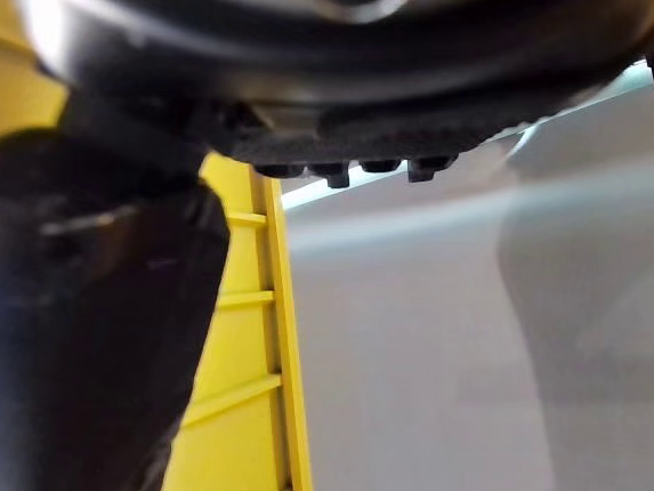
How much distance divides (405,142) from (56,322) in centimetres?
6.5

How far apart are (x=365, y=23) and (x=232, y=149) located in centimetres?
3.1

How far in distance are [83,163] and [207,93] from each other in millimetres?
22

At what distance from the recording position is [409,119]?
60 mm

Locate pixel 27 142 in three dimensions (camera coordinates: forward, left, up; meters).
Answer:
(0.050, 0.045, 0.016)

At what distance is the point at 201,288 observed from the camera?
0.064 m

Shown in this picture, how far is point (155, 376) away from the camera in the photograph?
0.197 feet

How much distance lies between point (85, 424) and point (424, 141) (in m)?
0.075

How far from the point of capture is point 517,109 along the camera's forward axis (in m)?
0.061

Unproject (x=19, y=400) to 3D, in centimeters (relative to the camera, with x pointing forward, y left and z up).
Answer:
(5.0, 4.5, -2.3)

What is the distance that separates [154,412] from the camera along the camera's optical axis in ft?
0.208

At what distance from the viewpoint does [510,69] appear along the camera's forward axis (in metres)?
0.056

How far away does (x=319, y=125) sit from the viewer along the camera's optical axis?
0.193 feet

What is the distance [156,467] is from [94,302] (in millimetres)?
40

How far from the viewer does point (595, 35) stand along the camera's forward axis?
53mm

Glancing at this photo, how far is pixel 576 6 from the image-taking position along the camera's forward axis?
5.0cm

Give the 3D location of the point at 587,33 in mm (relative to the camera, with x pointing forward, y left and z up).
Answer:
(53, -40, 33)
